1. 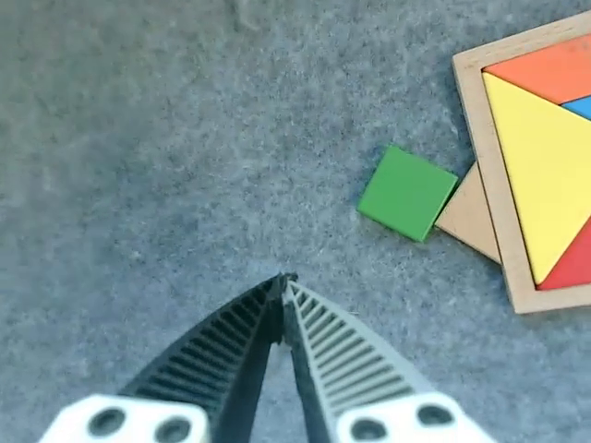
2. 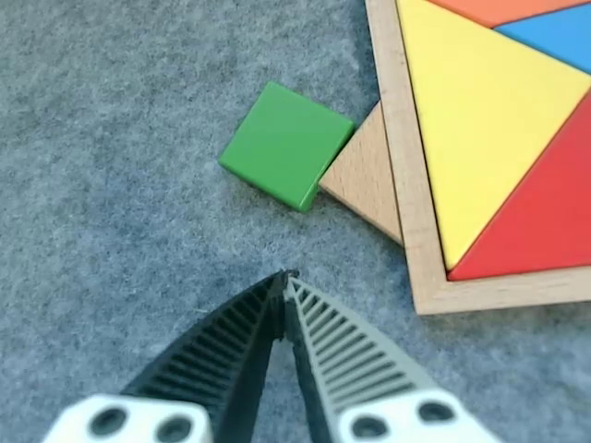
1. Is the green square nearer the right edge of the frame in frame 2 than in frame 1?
no
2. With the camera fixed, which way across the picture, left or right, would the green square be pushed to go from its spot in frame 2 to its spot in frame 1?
right
